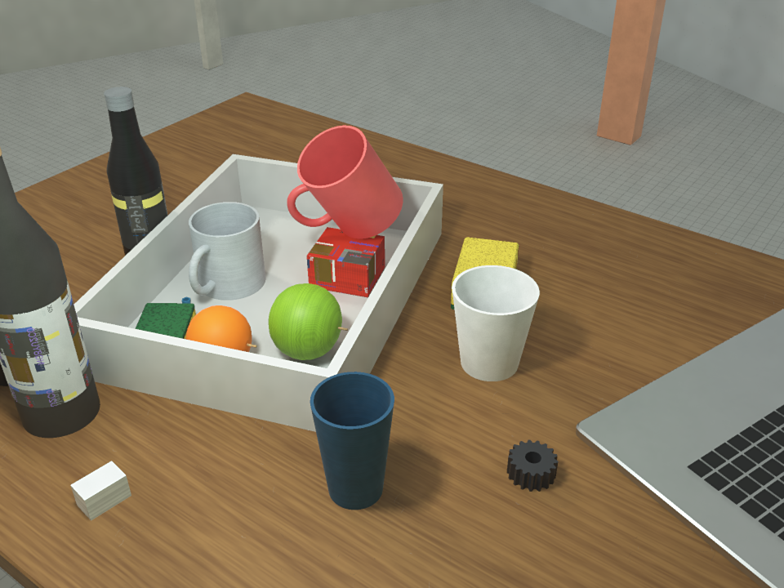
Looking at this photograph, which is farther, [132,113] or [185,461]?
[132,113]

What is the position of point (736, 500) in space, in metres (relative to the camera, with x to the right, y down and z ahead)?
(0.303, 0.181, 0.744)

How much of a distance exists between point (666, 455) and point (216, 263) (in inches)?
20.90

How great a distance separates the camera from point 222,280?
993 mm

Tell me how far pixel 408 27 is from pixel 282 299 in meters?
3.54

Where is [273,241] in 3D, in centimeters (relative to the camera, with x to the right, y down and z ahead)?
(-15.7, -7.0, 111.8)

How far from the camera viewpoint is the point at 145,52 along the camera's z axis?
3.87 m

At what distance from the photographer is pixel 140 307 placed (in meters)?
0.98

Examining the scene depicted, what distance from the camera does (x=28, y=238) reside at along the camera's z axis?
0.72m

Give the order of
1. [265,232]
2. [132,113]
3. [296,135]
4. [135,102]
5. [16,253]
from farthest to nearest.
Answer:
[135,102]
[296,135]
[265,232]
[132,113]
[16,253]

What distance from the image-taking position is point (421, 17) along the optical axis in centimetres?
428.8

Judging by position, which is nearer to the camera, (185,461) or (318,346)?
(185,461)

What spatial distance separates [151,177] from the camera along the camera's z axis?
988 millimetres

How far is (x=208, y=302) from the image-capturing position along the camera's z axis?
1.00 meters

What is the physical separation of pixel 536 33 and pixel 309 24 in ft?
3.66

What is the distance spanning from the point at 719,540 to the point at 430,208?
514 millimetres

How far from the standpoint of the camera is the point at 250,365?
80.8 cm
